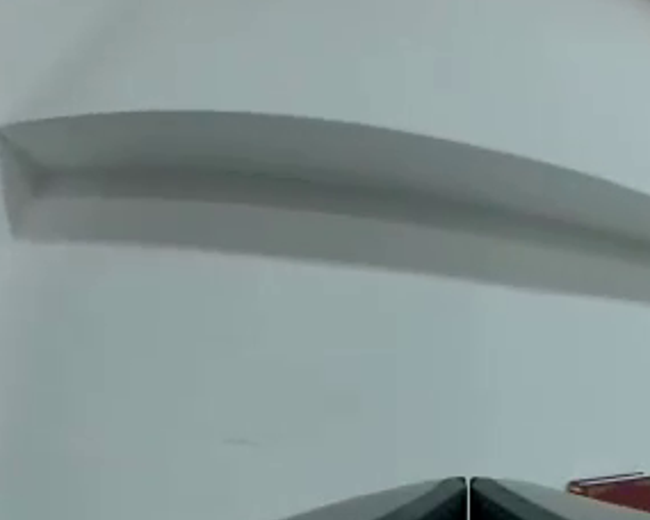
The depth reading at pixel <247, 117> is 52.3 centimeters.
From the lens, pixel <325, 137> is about 53.5 centimeters away.
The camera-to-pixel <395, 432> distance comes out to 46.2 centimeters.
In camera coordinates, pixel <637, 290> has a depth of 50.6 centimeters.
